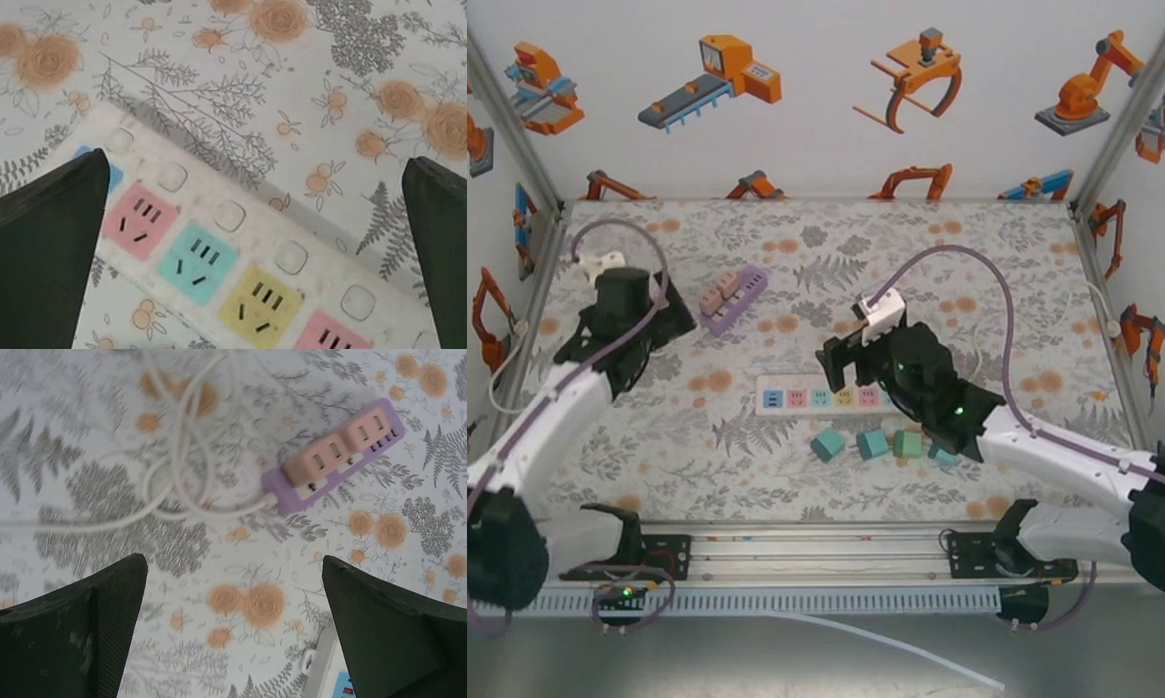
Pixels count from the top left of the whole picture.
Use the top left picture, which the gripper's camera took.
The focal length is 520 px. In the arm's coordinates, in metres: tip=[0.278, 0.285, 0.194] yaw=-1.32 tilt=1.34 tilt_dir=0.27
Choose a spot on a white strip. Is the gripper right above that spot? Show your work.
White strip: at (271, 275)
Where the gripper would land: (273, 263)
Error right in the picture ≈ -0.001 m
Error up in the picture ≈ -0.007 m
Picture right, in the arm's axes = (cos(yaw), sin(yaw)) = (cos(-1.32), sin(-1.32)) = (0.248, -0.969)
Picture up, in the arm's axes = (-sin(yaw), cos(yaw)) = (0.969, 0.248)
Move = error right · picture right + error up · picture up = -0.001 · (0.248, -0.969) + (-0.007) · (0.969, 0.248) = (-0.007, -0.001) m
Goal = tip + move = (0.278, 0.285) + (-0.007, -0.001) = (0.271, 0.284) m
Length of the move = √((-0.007)² + (-0.001)²) = 0.007 m
Lined up (within 0.02 m)? 0.007 < 0.02, so yes
